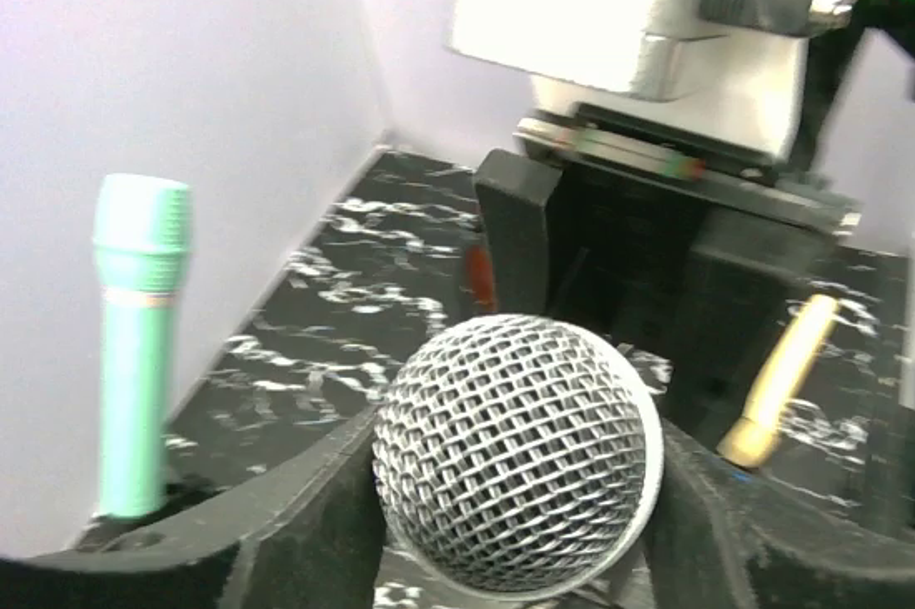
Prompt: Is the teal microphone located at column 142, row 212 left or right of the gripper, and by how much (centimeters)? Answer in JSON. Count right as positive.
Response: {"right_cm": -20.4}

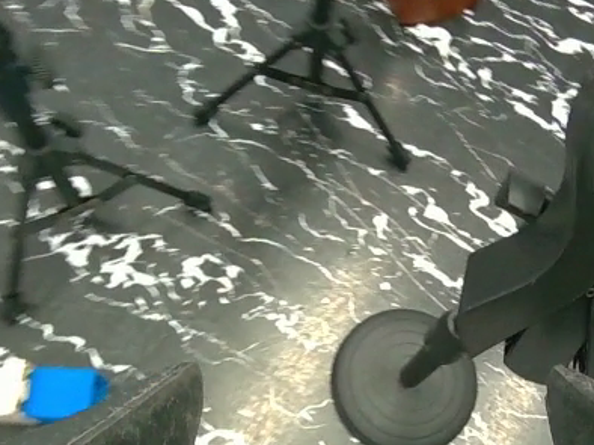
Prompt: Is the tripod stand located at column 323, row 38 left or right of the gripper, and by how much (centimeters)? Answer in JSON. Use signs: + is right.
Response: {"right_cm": -4.2}

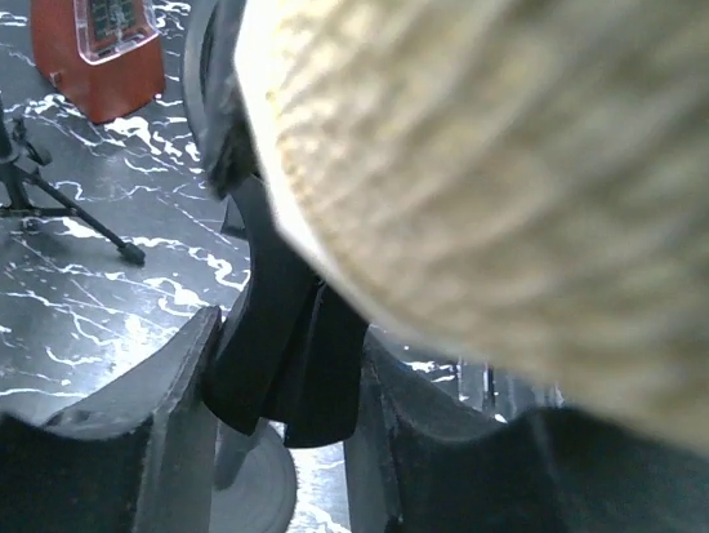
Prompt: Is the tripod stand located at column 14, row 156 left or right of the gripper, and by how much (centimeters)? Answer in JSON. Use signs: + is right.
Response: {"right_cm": -18.8}

